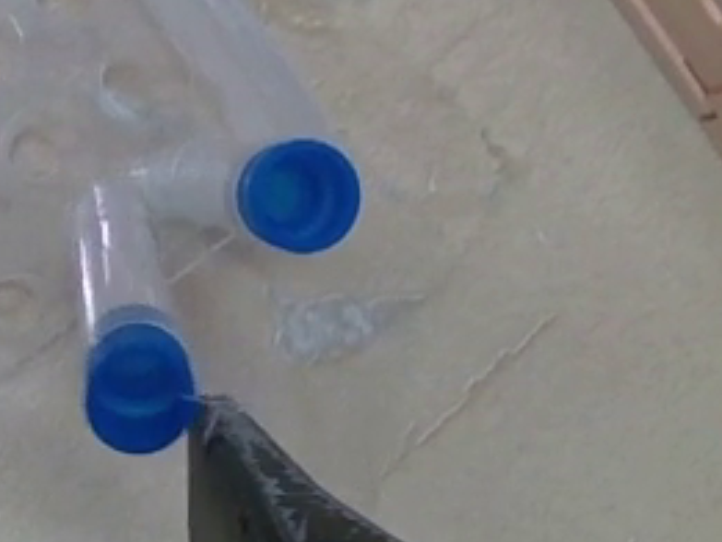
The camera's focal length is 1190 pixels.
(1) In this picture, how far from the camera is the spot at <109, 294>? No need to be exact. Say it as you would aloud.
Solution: twenty-one centimetres
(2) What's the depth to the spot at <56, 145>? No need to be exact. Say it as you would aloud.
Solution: twenty-one centimetres
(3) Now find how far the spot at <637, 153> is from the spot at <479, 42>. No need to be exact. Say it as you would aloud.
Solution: four centimetres
